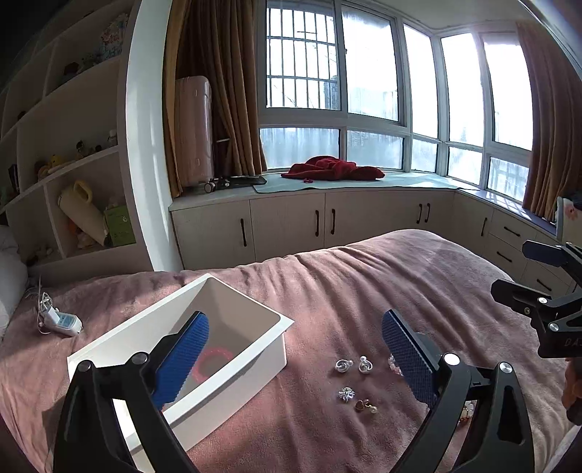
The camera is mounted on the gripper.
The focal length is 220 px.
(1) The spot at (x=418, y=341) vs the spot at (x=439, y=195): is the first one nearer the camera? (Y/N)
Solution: Y
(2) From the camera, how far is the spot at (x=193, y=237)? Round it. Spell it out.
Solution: ninety-three centimetres
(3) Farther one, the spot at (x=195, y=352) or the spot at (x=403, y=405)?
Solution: the spot at (x=403, y=405)
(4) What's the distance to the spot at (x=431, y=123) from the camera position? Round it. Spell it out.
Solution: one hundred sixty-six centimetres
